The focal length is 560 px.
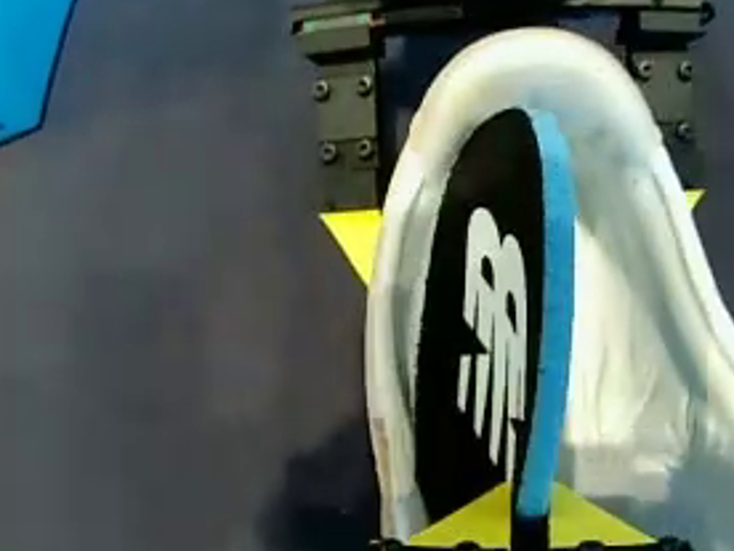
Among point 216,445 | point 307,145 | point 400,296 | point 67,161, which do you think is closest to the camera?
point 400,296

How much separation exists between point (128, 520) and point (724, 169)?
0.303m

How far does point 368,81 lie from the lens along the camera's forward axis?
0.567ft

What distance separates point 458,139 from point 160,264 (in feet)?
0.540

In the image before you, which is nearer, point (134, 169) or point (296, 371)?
point (296, 371)

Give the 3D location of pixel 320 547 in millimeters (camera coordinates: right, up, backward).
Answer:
(-23, -102, -200)

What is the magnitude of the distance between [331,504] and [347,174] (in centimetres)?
12.0

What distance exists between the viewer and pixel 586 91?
0.105 meters

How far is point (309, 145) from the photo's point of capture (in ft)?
0.780

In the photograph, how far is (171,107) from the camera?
0.841 feet

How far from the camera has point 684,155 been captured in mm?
152

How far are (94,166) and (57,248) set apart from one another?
4.4 centimetres

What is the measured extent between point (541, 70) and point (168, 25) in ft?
0.789

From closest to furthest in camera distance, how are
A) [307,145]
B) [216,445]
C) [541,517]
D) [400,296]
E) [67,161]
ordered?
1. [541,517]
2. [400,296]
3. [216,445]
4. [307,145]
5. [67,161]

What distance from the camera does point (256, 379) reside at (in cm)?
21.9

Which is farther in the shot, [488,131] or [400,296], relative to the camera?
[400,296]

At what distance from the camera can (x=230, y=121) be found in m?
0.248

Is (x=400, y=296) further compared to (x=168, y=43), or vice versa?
(x=168, y=43)

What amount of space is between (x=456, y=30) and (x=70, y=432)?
23.2 cm

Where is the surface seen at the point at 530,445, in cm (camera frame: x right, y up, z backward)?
(2.8, -3.0, -9.3)

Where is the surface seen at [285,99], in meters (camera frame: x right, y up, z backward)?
(-0.040, 0.077, -0.245)

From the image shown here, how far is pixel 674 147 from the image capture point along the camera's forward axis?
152 millimetres

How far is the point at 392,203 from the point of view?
5.19 inches
